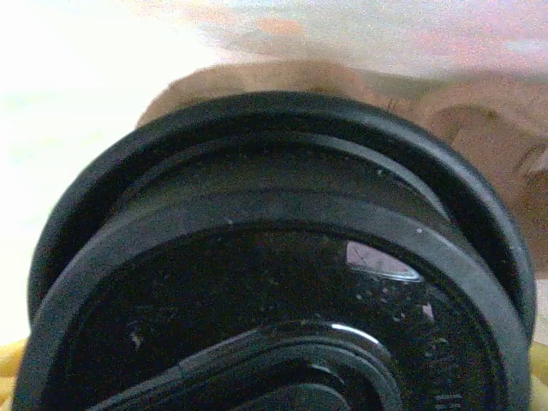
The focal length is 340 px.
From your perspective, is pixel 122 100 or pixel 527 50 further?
pixel 122 100

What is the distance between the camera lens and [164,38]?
0.627 feet

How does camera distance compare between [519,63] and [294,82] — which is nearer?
[294,82]

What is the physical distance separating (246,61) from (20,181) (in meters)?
0.185

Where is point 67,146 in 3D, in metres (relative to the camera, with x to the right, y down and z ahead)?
(-0.139, -0.040, 0.226)

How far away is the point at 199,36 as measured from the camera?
0.619 ft

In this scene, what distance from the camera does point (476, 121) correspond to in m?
0.188

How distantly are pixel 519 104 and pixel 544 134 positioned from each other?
0.077 ft

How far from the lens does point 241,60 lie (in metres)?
0.191

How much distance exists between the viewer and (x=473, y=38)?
0.567 ft

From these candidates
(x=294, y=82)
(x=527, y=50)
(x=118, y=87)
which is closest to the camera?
(x=294, y=82)

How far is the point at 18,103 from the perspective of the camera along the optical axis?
216 mm

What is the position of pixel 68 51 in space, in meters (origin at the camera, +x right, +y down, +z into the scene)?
(-0.122, -0.093, 0.201)

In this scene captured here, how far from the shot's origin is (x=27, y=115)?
0.719ft

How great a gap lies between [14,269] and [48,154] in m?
0.116

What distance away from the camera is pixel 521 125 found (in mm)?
186

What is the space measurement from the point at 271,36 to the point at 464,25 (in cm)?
10.0

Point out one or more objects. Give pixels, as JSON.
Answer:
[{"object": "takeout coffee", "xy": [282, 274]}]
